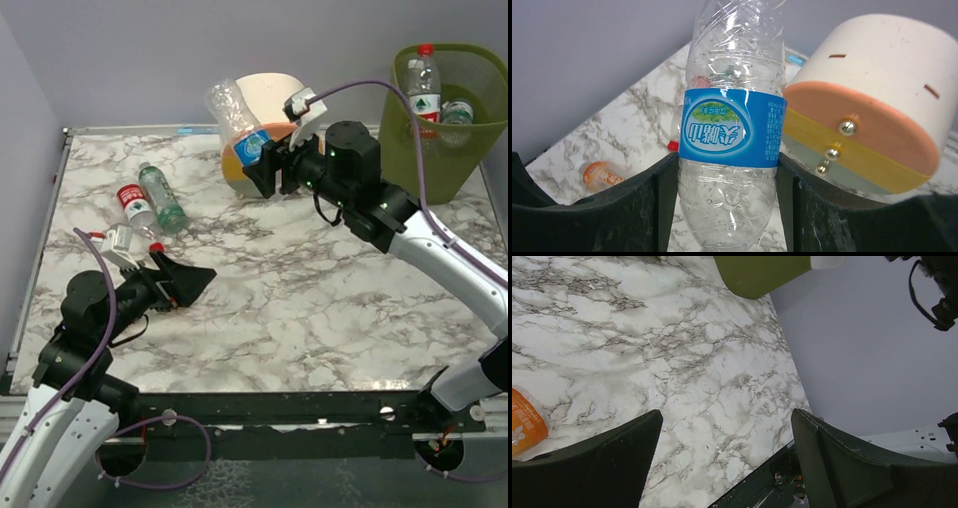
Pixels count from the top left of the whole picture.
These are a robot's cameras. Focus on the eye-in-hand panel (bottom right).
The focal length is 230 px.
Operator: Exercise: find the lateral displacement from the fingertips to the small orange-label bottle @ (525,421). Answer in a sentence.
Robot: To be in line with the small orange-label bottle @ (525,421), the fingertips should slide 18.3 centimetres left.
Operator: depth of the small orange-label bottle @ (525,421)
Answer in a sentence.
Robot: From the lens, the small orange-label bottle @ (525,421) is about 20.3 centimetres away.
